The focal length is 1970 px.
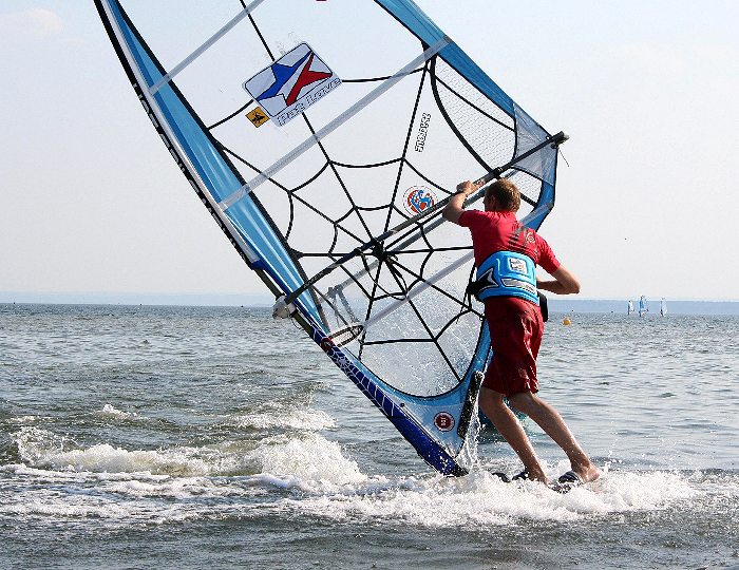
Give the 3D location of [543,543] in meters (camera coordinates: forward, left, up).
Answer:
(9.09, -0.80, -1.19)

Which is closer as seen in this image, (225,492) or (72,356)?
(225,492)

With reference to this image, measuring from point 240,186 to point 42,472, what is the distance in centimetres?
230

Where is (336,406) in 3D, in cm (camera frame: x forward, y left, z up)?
(2278, 39, -141)

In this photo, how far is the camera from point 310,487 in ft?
38.7

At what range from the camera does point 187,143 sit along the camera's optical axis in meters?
12.5

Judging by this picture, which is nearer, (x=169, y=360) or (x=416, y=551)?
(x=416, y=551)

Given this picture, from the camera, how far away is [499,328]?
10.9 m

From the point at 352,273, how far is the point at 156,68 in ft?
6.04

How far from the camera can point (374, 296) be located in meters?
13.0

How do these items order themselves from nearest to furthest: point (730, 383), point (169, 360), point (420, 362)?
1. point (420, 362)
2. point (730, 383)
3. point (169, 360)

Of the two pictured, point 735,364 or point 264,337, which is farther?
point 264,337

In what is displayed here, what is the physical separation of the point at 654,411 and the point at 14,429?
8094 mm

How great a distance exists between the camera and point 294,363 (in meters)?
38.1

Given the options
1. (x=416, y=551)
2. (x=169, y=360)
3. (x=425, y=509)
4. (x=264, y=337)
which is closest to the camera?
(x=416, y=551)

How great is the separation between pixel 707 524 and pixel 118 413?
35.4ft

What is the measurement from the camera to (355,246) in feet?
42.6

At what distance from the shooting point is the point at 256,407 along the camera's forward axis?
22.1 m

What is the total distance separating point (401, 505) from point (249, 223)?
2700 mm

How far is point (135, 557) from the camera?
8.48 meters

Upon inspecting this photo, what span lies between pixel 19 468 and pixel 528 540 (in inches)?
203

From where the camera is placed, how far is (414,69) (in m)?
12.8

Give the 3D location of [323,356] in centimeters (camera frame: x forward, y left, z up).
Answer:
(4331, 101, -157)
